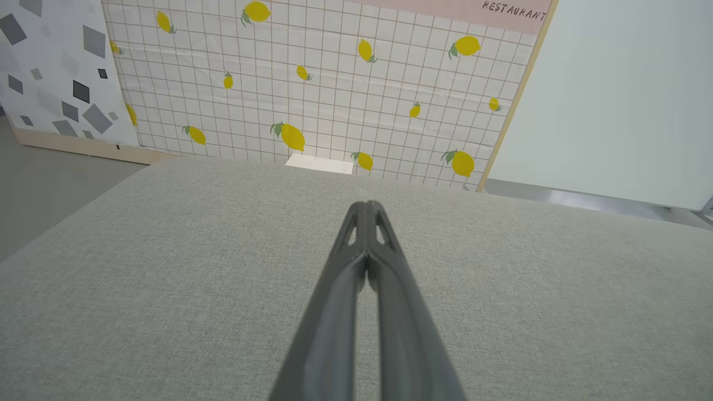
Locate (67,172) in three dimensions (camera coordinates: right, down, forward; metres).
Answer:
(-0.992, -0.063, 0.909)

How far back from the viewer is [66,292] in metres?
0.21

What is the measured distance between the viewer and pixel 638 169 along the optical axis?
1.06 meters

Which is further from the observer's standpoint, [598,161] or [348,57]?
[598,161]

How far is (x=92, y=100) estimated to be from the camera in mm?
877

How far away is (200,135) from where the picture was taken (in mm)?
924

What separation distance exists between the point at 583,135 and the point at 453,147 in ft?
1.84

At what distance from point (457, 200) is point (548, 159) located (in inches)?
35.60

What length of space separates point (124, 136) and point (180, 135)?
214 mm

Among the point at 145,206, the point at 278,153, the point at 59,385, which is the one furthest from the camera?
the point at 278,153

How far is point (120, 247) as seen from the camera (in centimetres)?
25.2

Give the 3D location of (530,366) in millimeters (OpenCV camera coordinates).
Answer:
(133, 134, 202)

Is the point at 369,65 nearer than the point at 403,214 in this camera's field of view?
No

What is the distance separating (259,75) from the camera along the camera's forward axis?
80.9 cm

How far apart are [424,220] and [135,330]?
29.7 cm

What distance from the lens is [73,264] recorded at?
230mm

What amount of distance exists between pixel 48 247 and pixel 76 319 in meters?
0.11

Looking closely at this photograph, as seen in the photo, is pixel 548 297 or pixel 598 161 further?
pixel 598 161

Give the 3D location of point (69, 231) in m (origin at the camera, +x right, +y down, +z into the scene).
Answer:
(-0.287, 0.041, 0.265)

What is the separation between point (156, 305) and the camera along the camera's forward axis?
0.21 m

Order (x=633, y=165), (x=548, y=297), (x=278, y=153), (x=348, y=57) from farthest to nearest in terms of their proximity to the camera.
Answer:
(x=633, y=165)
(x=278, y=153)
(x=348, y=57)
(x=548, y=297)

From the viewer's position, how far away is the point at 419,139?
87.7 centimetres

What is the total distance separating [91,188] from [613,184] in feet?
6.33
